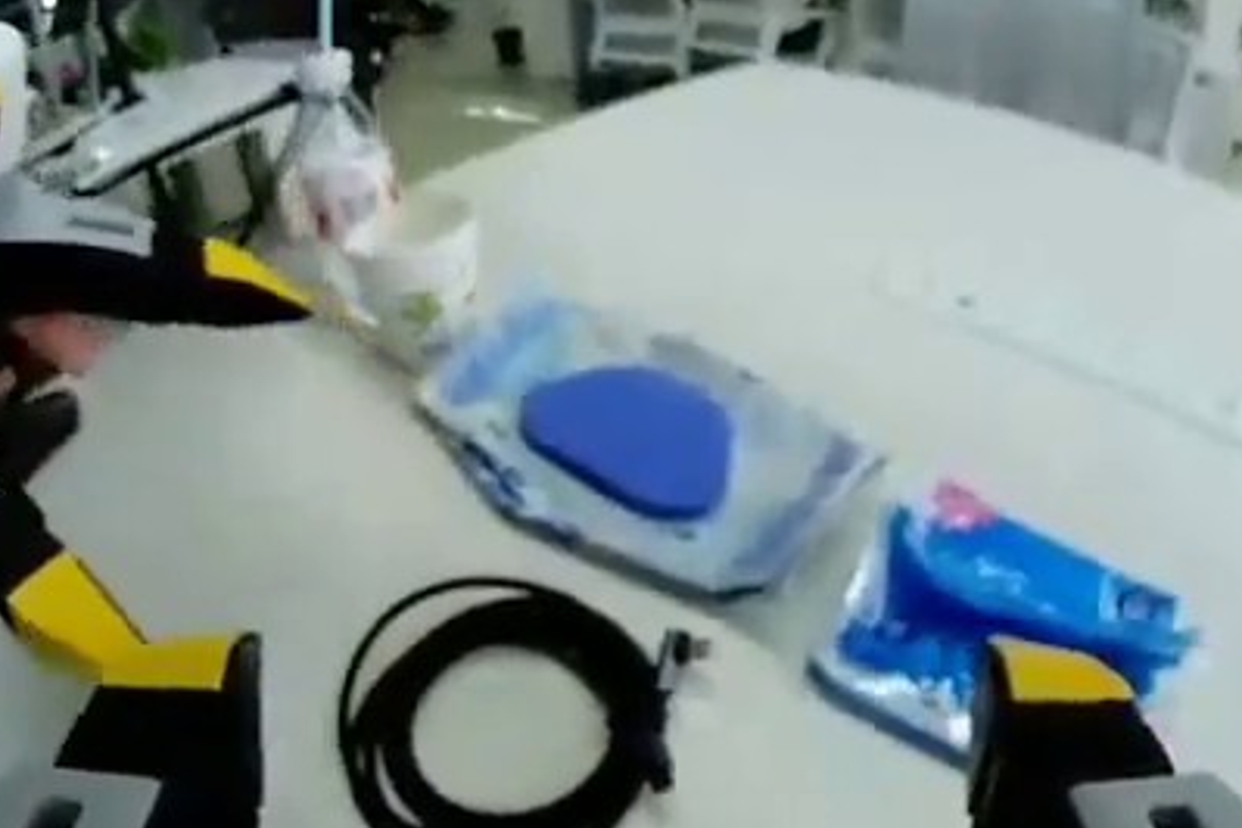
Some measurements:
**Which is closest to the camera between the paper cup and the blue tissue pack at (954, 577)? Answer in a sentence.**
That's the blue tissue pack.

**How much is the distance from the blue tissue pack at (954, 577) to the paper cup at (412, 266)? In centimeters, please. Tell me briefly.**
Roughly 28.2 centimeters.

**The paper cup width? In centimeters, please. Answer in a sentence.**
I'd put it at 7.5 centimeters.

